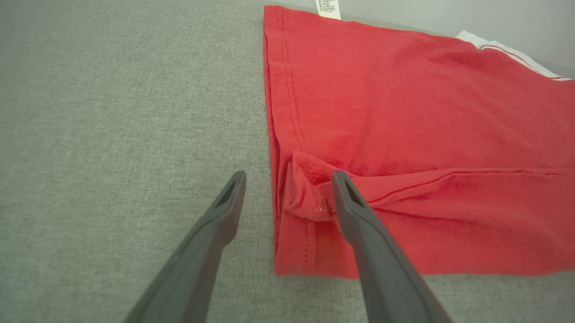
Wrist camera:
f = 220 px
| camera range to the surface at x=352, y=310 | 9.9 centimetres. |
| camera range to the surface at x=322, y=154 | 13.3 centimetres. |
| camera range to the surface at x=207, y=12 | 19.6 centimetres. |
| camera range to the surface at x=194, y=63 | 15.7 centimetres. |
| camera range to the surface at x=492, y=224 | 12.3 centimetres. |
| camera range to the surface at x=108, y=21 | 17.4 centimetres. |
